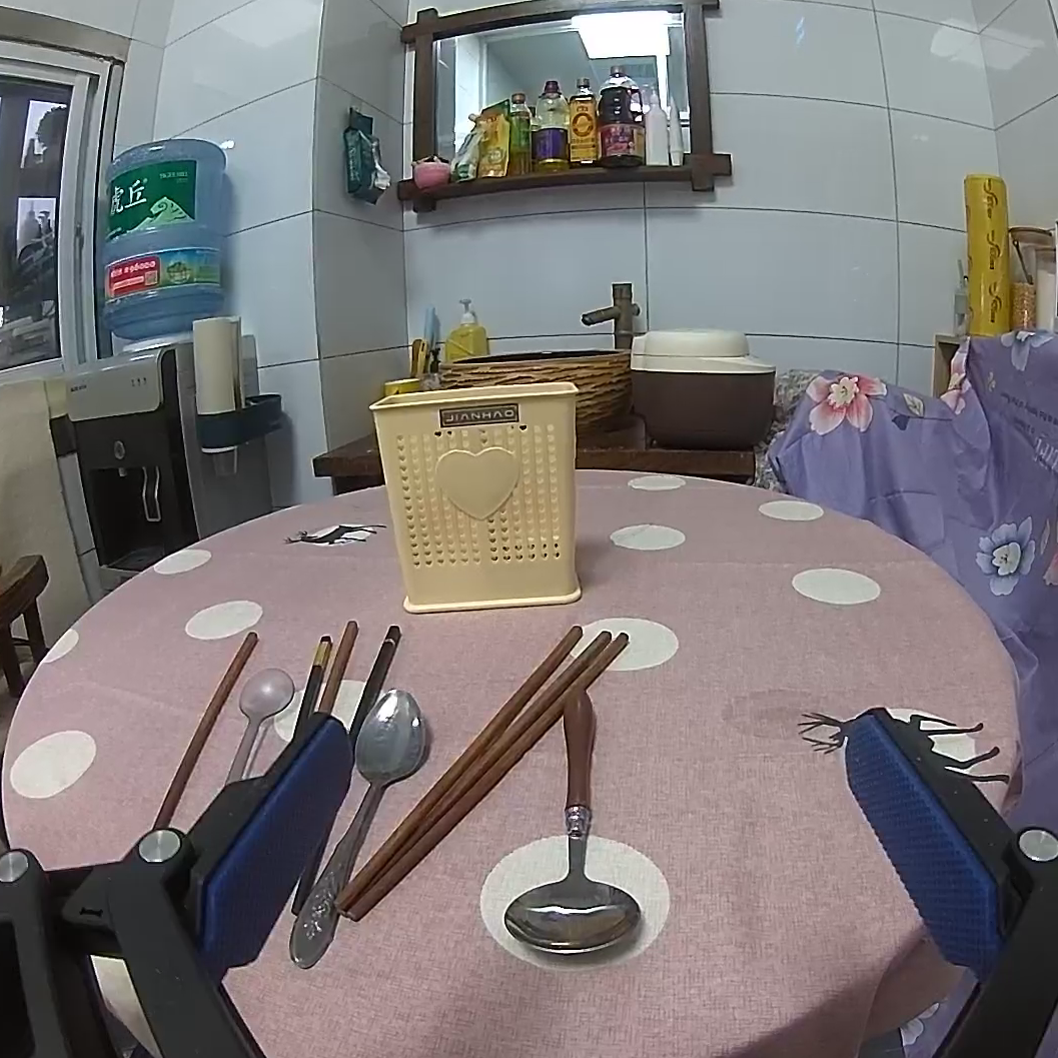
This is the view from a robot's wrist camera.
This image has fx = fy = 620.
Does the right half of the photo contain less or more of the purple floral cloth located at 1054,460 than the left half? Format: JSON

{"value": "more"}

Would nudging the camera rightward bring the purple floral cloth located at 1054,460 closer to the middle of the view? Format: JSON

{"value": "yes"}

